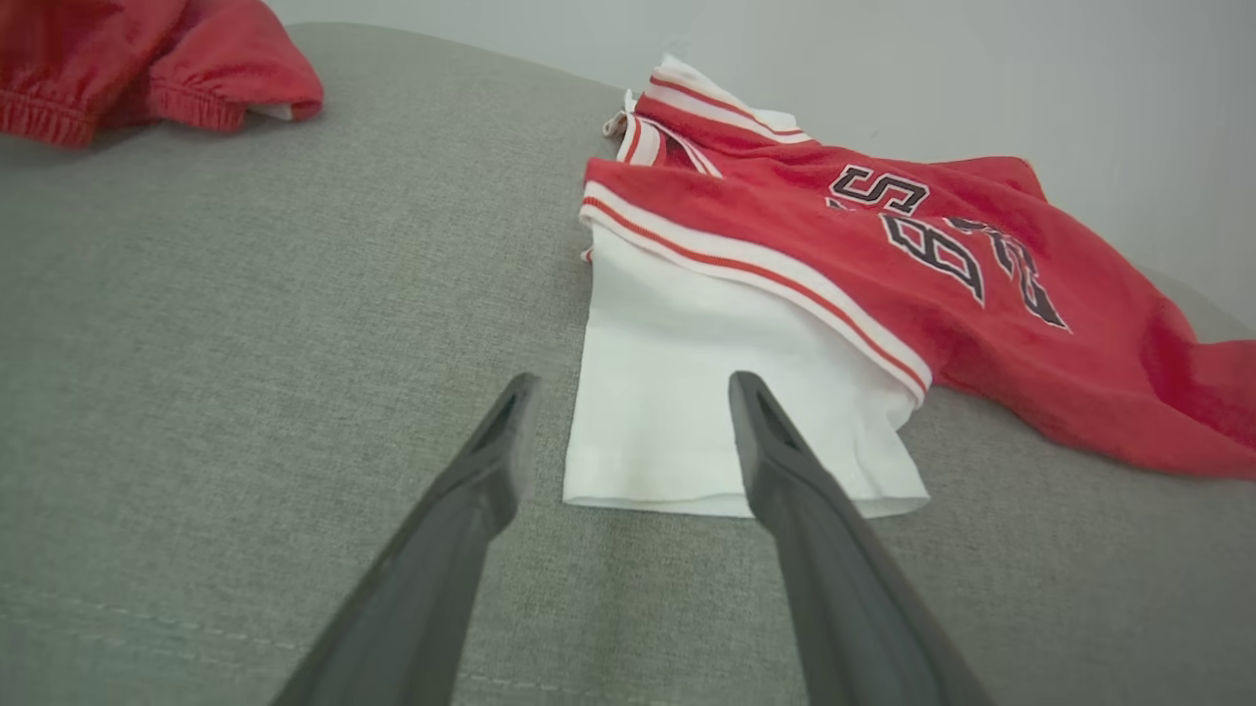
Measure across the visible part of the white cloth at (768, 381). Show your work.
Physical size ≈ 12.6 cm
Opposite edges: (582, 363), (911, 396)
Apparent size = √((911 - 582)² + (396 - 363)²) = 331 px
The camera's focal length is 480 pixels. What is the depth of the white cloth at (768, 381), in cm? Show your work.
Depth = focal length × physical size / apparent size = 480 × 12.6 / 331 = 18.3 cm
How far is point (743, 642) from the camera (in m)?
0.13
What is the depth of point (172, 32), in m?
0.20
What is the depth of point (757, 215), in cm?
19.2
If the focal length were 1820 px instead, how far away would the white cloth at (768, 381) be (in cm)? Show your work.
Depth = focal length × physical size / apparent size = 1820 × 12.6 / 331 = 69.3 cm
